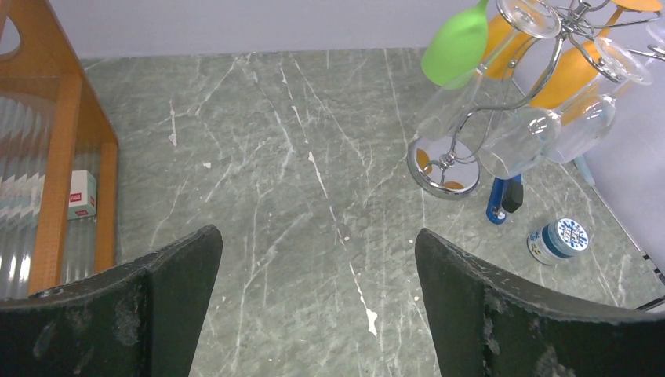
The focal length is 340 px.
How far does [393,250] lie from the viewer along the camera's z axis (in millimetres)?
556

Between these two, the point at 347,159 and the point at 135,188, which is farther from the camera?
the point at 347,159

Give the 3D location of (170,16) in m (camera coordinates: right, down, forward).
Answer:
(-0.291, -0.314, 0.607)

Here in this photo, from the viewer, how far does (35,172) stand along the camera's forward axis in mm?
413

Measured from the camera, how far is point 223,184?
1.800 ft

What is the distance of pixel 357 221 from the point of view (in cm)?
56.8

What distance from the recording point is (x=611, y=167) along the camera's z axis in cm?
75.0

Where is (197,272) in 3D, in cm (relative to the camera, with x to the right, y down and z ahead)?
(-4.8, 2.9, 12.0)

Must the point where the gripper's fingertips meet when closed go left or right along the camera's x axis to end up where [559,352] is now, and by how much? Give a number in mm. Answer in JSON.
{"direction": "right", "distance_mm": 44}

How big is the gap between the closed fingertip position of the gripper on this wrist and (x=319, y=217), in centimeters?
40.8

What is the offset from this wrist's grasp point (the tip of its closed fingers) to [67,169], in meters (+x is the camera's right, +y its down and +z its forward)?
(-0.264, -0.039, 0.193)

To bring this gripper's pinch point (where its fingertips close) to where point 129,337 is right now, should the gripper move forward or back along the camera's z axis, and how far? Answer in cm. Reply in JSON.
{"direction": "back", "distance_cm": 6.8}

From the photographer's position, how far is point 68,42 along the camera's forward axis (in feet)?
1.222

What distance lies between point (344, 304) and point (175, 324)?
16.34 inches

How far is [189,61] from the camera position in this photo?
664mm

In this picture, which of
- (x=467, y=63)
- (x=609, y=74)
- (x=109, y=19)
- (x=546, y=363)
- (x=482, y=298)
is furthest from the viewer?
(x=109, y=19)

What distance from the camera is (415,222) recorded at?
0.593m

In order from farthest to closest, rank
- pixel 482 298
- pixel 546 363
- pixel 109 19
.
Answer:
pixel 109 19 > pixel 482 298 > pixel 546 363

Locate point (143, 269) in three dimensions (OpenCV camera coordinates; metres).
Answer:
(-0.051, 0.021, 0.091)

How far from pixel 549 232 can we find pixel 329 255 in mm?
382

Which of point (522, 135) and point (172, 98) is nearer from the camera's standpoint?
point (522, 135)

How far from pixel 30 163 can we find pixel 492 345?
1.761ft

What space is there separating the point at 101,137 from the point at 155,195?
116 millimetres

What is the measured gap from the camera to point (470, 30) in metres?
0.457

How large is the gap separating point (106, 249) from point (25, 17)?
270 millimetres

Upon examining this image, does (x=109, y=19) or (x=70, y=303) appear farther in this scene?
(x=109, y=19)

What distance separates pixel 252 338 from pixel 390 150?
414mm
